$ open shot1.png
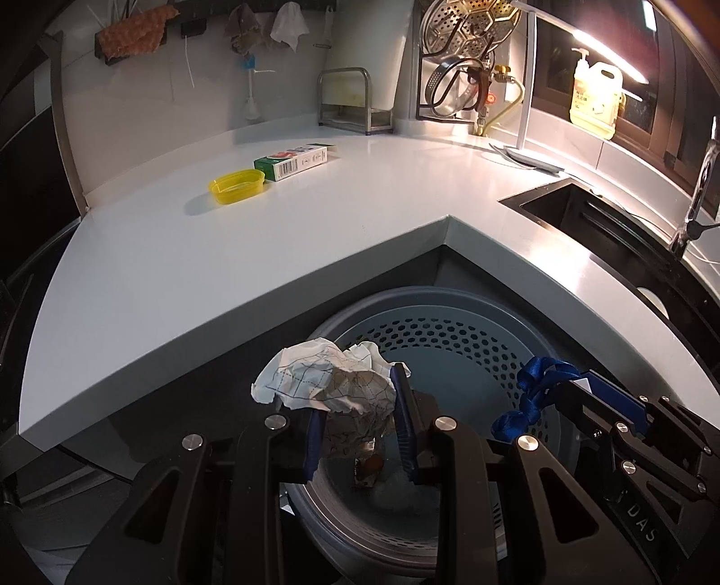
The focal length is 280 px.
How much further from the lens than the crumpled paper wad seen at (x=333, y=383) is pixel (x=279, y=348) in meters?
Approximately 0.143 meters.
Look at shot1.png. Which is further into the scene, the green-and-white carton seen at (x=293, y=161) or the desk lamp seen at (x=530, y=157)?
The desk lamp.
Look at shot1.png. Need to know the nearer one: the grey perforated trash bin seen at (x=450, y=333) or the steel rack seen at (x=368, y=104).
The grey perforated trash bin.
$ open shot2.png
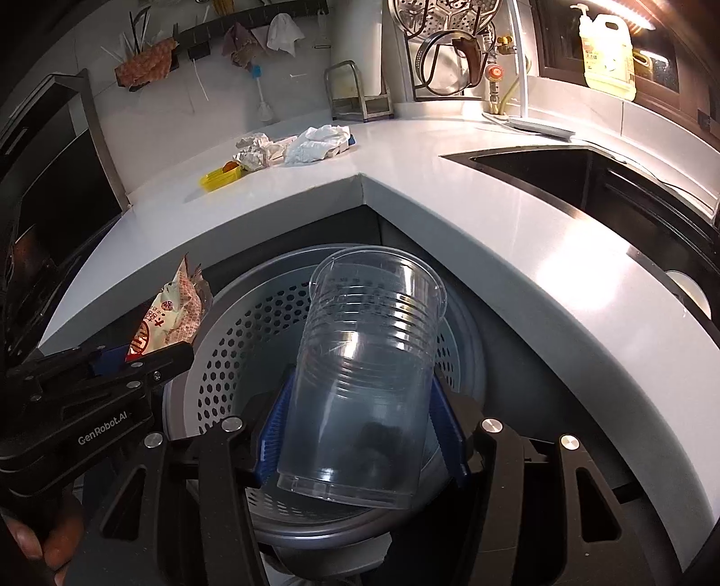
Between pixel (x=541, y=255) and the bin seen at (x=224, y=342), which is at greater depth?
The bin seen at (x=224, y=342).
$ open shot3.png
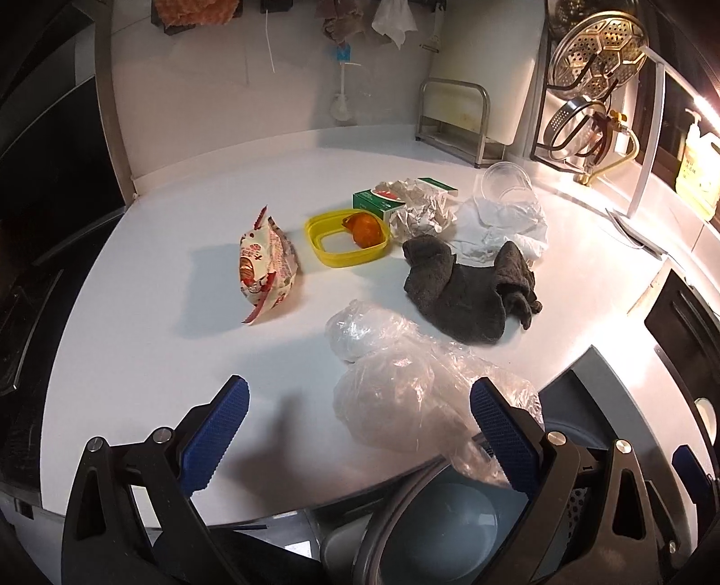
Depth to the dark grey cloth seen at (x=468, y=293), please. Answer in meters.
Approximately 0.187 meters.
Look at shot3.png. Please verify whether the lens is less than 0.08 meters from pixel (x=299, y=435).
No.
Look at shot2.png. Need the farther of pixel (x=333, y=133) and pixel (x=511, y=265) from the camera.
Pixel (x=333, y=133).
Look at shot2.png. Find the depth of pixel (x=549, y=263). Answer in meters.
Approximately 0.124 meters.
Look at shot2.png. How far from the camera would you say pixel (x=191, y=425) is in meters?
Approximately 0.195 meters.
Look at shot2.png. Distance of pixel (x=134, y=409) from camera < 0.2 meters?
Yes.
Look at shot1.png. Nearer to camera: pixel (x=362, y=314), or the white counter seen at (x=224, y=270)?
The white counter seen at (x=224, y=270).
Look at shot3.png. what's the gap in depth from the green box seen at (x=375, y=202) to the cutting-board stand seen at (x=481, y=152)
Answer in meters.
Approximately 0.166 meters.
